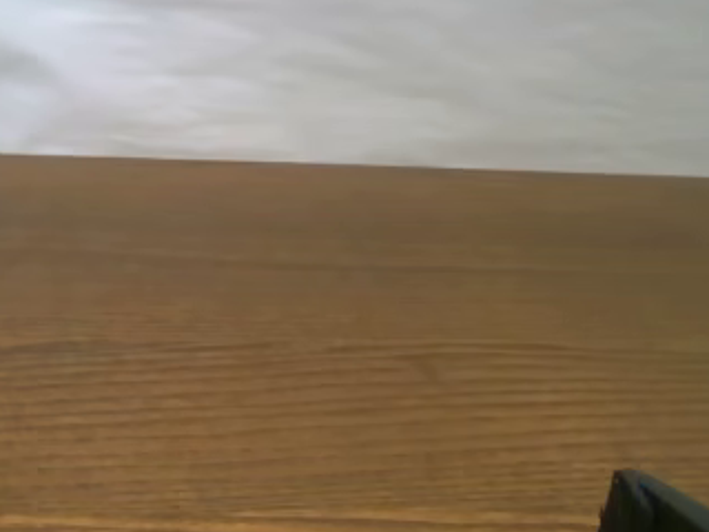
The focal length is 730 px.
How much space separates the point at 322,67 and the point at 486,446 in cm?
35.9

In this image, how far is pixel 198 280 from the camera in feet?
1.483

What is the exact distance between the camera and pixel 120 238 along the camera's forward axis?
1.583 ft

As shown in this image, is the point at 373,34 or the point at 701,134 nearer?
the point at 373,34

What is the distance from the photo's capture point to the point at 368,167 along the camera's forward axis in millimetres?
643

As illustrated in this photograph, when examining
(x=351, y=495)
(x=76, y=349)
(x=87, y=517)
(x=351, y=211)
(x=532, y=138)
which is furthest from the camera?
(x=532, y=138)

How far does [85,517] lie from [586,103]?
54.9cm

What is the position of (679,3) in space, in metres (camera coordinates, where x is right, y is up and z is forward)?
(0.260, 0.213, 0.638)

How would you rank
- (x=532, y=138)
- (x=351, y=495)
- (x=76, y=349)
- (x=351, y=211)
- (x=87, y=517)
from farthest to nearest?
(x=532, y=138)
(x=351, y=211)
(x=76, y=349)
(x=351, y=495)
(x=87, y=517)

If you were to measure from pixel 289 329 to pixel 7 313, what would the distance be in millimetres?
164

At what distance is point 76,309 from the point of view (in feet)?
1.338

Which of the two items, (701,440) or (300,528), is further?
(701,440)

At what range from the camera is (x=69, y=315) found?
0.401 metres

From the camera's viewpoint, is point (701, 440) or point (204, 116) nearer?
point (701, 440)

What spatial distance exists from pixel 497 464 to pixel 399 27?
14.88 inches

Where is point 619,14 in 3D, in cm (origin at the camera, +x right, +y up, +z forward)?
(21.1, 20.4, 63.1)

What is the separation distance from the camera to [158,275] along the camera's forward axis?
451 millimetres

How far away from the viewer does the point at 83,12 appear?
0.540 meters

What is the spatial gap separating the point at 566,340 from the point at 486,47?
0.282m

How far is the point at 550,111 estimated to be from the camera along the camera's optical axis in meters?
0.665

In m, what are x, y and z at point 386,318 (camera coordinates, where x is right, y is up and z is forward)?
(0.017, -0.032, 0.446)

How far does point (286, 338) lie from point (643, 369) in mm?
206

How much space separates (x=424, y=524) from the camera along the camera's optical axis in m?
0.314
